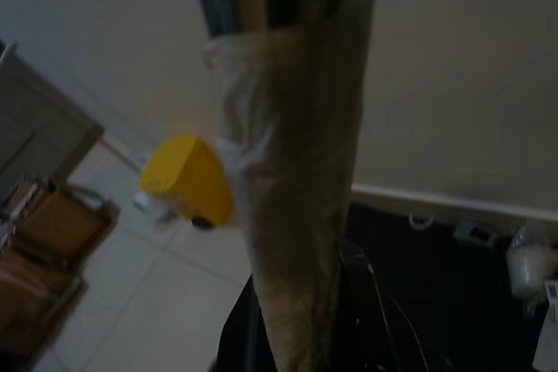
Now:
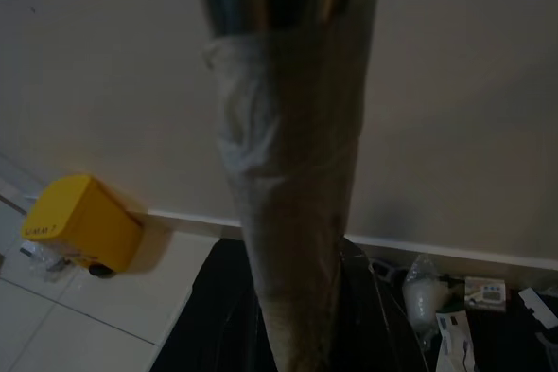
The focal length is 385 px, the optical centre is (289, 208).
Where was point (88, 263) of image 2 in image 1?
[192, 216]
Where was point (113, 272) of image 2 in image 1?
[213, 225]
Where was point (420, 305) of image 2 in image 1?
[526, 271]
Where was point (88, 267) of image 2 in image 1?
[191, 219]
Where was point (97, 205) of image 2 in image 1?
[202, 163]
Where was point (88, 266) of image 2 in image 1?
[192, 219]
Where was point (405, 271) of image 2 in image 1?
[509, 237]
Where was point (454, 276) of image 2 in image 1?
out of view
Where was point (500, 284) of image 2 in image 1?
out of view
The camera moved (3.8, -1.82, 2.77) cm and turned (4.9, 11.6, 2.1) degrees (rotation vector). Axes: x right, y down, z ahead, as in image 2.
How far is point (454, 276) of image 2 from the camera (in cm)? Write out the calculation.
In image 1: out of view, so can't triangulate
Depth by eye ≈ 71.2 cm
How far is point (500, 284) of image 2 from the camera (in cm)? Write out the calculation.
In image 1: out of view, so can't triangulate
Depth by eye ≈ 65.7 cm
